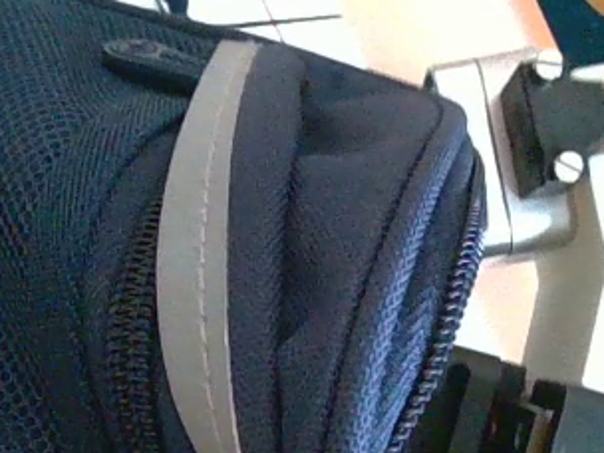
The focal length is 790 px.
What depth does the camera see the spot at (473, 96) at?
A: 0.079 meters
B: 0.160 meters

B

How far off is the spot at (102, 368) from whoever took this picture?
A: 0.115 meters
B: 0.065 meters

A

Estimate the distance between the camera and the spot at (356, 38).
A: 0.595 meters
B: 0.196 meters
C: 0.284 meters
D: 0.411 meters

A

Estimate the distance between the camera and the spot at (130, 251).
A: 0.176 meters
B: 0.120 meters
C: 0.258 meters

B

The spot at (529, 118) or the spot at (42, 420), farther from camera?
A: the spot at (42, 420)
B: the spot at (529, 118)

B

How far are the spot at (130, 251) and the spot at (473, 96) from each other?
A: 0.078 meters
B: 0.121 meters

A

